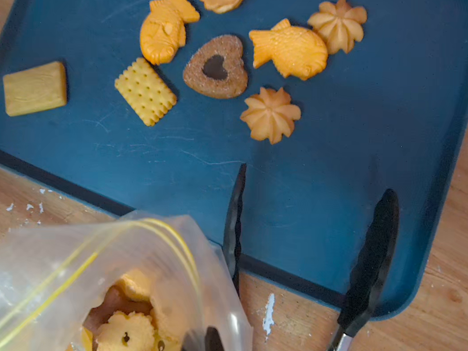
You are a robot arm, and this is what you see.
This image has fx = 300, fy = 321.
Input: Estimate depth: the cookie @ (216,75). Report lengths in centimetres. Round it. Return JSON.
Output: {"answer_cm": 24}
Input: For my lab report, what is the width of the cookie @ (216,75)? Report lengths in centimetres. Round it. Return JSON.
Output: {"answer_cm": 5}
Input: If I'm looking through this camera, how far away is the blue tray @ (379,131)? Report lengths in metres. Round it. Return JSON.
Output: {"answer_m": 0.23}
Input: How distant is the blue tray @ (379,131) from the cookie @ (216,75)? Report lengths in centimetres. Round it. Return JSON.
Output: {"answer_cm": 14}
